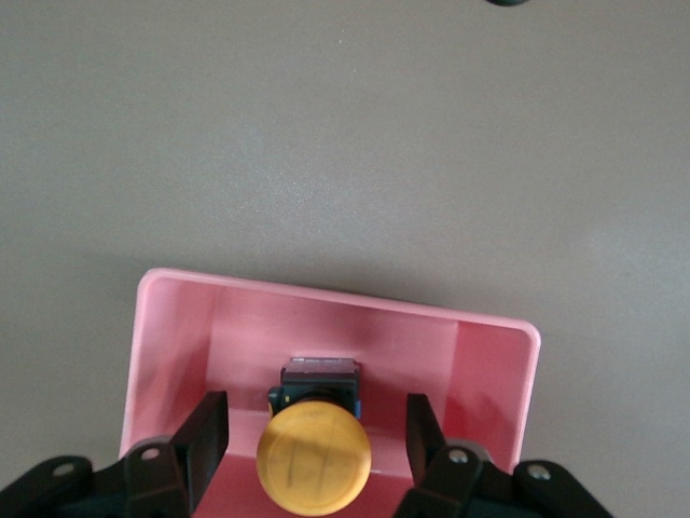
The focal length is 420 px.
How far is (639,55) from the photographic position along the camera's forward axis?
0.218 metres

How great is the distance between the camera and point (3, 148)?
0.210m

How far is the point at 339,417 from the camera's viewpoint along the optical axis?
139mm

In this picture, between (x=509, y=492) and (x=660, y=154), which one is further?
(x=660, y=154)

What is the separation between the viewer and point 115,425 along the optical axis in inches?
8.55

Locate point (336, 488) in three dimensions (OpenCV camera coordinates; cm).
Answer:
(-0.4, 7.4, 13.6)

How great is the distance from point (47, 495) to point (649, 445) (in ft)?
0.894

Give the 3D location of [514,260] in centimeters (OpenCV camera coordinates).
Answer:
(8.8, 0.0, 22.0)

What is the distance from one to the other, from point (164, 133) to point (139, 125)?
0.043 feet

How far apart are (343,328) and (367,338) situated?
1.3 centimetres

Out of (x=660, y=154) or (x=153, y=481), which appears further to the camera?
(x=660, y=154)

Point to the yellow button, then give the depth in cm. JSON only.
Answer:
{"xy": [315, 457], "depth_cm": 13.5}

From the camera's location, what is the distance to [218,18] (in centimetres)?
21.1

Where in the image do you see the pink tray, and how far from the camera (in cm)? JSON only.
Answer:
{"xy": [173, 336], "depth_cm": 16.8}

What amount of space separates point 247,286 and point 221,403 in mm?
42

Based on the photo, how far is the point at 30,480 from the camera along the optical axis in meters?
0.098

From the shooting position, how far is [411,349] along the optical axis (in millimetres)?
219

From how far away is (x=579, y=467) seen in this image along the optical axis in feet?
0.741
